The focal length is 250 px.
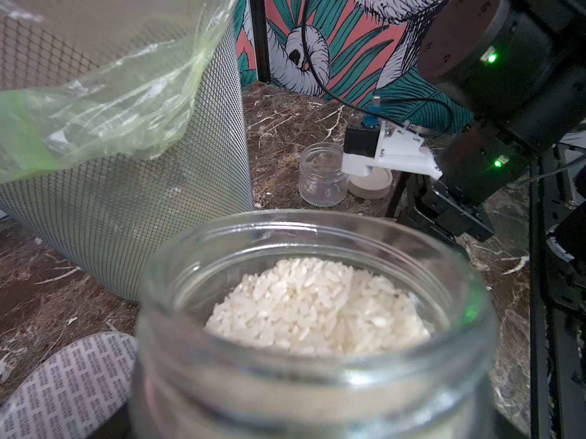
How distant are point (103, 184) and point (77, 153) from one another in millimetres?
50

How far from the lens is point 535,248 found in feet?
1.09

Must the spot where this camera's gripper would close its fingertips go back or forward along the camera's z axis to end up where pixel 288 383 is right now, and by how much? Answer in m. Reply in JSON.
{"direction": "back", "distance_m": 0.038}

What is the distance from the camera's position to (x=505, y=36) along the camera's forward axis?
0.13 m

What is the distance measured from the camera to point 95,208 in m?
0.18

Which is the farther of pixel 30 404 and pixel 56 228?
pixel 56 228

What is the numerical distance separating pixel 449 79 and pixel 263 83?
670 millimetres

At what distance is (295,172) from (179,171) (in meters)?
0.29

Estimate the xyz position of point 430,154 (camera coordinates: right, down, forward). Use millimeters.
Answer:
(126, -56, 217)

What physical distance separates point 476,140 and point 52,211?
31.6cm

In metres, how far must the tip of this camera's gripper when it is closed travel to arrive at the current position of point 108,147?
0.14

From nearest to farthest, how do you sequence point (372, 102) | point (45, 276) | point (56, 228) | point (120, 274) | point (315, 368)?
1. point (315, 368)
2. point (56, 228)
3. point (120, 274)
4. point (45, 276)
5. point (372, 102)

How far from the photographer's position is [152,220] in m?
0.21

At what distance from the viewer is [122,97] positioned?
0.13 metres

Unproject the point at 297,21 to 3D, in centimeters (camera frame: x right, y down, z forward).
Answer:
(1.5, -50.7, 66.0)

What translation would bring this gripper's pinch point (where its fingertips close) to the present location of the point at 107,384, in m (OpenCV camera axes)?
(-0.108, 0.039, 0.049)

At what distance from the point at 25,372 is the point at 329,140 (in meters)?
0.53

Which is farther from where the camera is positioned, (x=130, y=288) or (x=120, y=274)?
(x=130, y=288)

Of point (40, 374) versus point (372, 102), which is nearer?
point (40, 374)

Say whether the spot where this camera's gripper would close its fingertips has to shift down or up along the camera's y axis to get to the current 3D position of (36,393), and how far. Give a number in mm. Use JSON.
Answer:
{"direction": "down", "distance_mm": 43}

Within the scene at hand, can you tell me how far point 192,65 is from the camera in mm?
151

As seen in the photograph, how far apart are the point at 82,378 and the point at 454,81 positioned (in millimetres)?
278

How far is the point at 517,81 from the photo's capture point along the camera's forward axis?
0.15m

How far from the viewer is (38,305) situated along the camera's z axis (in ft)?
1.03

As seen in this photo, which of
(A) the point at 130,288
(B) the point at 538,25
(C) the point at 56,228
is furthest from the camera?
(A) the point at 130,288

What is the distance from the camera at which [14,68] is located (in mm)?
108

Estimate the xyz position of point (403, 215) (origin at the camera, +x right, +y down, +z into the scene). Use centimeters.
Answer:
(9.8, -0.3, 21.3)
